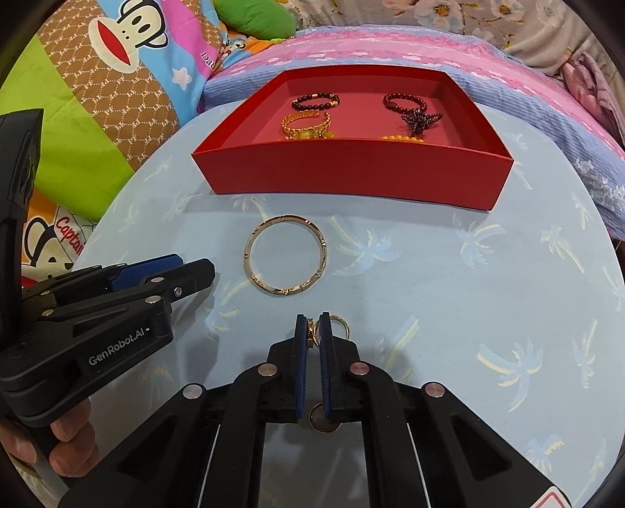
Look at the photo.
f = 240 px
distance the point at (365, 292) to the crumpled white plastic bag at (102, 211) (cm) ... no crumpled white plastic bag in view
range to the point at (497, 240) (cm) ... 13.7
